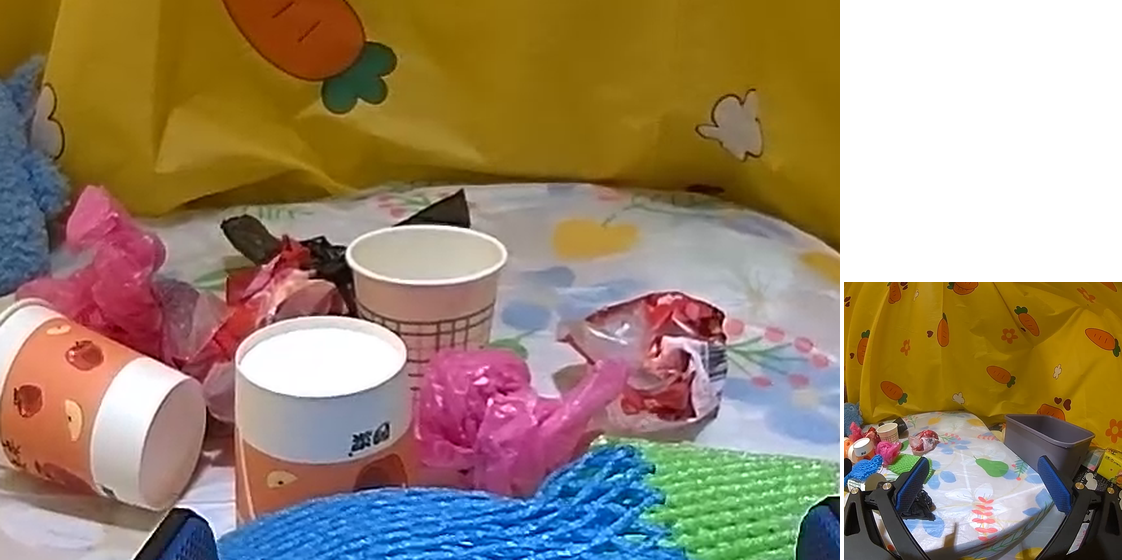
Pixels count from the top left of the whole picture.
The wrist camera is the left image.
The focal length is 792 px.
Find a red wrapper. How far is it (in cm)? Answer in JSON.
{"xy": [655, 350], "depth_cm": 35.6}
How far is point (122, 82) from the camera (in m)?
0.47
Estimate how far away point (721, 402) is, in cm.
38.5
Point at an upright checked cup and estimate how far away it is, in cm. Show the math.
Position in the image: (428, 292)
Edges: (354, 306), (499, 283)
Size in the image = sqrt((499 - 354)^2 + (306 - 283)^2) = 147 px
Actual size ≈ 6.0 cm
Distance = focal length * actual size / size in the image = 792 * 6.0 / 147 = 32.3 cm
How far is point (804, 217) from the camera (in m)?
0.66
